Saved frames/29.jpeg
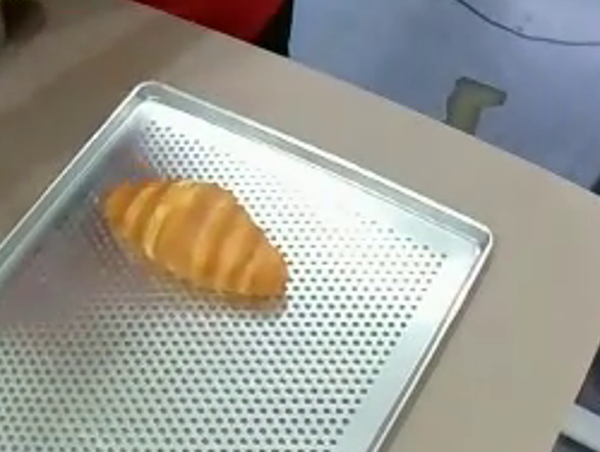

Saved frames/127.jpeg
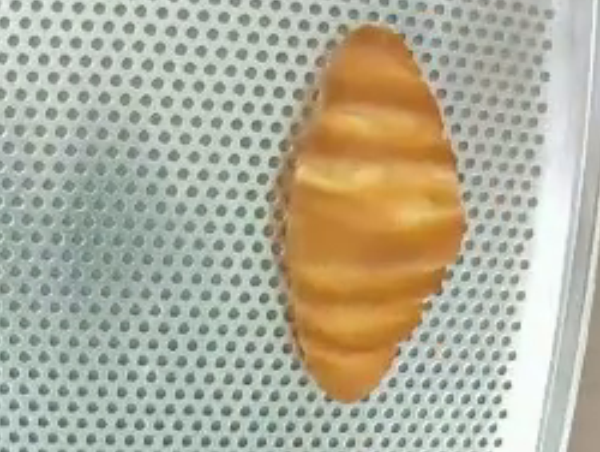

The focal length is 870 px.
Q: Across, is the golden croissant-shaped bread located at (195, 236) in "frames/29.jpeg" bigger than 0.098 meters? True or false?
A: false
